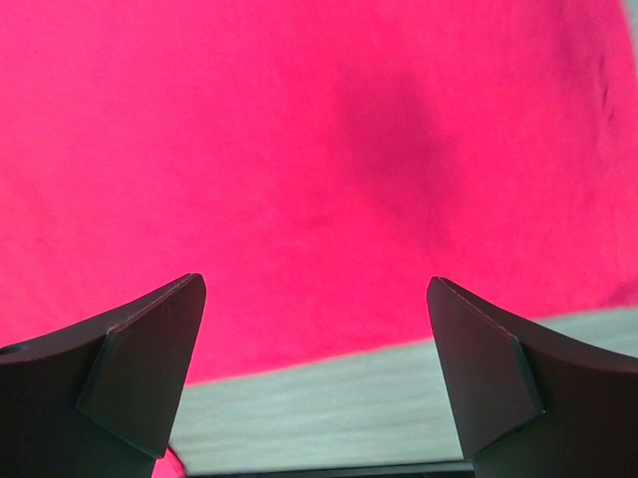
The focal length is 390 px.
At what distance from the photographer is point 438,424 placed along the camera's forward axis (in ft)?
0.842

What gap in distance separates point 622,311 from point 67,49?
0.381 m

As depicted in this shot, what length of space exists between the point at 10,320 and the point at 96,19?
0.307m

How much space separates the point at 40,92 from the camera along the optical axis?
0.289 meters

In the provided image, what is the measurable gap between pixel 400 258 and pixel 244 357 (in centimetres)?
14.5

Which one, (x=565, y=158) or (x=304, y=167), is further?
(x=304, y=167)

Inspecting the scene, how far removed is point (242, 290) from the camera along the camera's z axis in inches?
10.93

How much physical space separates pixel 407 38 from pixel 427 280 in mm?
132

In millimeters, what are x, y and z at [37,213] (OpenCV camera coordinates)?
(-239, -21, 326)

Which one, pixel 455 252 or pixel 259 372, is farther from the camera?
pixel 259 372

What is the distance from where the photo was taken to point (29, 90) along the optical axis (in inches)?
11.48

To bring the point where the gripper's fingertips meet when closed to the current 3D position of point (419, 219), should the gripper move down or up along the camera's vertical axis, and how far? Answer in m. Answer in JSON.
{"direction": "up", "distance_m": 0.029}

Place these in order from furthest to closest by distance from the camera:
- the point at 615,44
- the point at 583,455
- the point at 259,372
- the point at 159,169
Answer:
the point at 259,372
the point at 159,169
the point at 615,44
the point at 583,455

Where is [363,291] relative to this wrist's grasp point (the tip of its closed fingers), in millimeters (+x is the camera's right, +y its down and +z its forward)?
(30, 15, 97)

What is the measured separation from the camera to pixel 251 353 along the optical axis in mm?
292

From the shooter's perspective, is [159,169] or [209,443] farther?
[209,443]

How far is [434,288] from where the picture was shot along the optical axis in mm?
145

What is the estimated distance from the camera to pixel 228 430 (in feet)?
1.066

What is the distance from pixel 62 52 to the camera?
0.891ft

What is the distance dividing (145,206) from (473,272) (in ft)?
0.751

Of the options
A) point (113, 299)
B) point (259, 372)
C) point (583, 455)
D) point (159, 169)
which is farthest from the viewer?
point (113, 299)

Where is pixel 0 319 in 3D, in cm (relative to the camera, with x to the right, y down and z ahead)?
(-32.3, 8.1, 39.0)

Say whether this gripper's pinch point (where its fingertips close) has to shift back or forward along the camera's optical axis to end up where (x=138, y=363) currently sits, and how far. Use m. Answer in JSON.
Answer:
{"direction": "back", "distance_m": 0.052}

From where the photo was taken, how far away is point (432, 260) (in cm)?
22.6

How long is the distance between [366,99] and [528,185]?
96mm

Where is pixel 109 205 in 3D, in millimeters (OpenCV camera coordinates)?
(-162, -25, 297)

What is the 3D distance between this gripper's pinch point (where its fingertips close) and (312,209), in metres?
0.099
